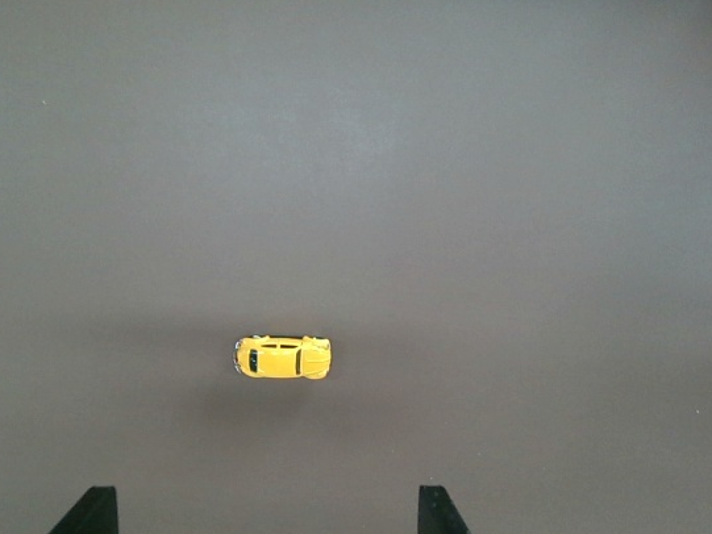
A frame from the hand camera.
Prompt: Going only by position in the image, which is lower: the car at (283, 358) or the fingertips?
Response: The fingertips.

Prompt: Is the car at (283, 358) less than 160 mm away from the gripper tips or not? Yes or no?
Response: No.

